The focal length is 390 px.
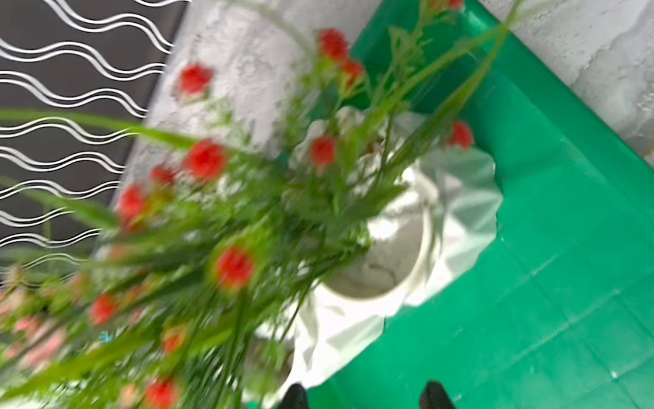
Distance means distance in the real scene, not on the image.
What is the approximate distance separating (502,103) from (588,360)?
0.128 metres

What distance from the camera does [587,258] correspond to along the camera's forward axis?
18.0 centimetres

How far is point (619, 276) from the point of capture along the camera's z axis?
0.172 m

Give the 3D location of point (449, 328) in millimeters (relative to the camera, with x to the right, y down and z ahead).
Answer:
(74, 68, 230)

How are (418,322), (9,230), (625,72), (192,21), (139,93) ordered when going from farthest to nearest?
(9,230) → (139,93) → (192,21) → (418,322) → (625,72)

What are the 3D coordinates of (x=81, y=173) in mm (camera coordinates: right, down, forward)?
(-279, -35, 486)

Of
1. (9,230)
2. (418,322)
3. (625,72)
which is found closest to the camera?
(625,72)

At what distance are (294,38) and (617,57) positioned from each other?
206 mm

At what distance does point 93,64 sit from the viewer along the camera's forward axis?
400mm

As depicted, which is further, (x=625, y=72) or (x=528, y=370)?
(x=528, y=370)

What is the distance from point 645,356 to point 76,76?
48.4 cm

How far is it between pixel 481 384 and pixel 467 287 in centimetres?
5.2

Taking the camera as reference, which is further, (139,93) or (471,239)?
(139,93)

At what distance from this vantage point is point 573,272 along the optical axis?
18.5cm

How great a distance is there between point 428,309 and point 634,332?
105mm

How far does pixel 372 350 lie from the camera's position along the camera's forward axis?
10.49 inches

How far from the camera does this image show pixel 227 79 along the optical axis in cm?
34.3

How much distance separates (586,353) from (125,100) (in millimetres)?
463

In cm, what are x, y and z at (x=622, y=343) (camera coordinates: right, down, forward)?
(14.0, 6.1, 17.4)

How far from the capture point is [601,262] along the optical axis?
17.6 centimetres

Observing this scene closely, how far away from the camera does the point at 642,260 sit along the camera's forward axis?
6.51 inches

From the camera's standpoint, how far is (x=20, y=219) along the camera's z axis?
491mm

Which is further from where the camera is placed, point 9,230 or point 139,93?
point 9,230
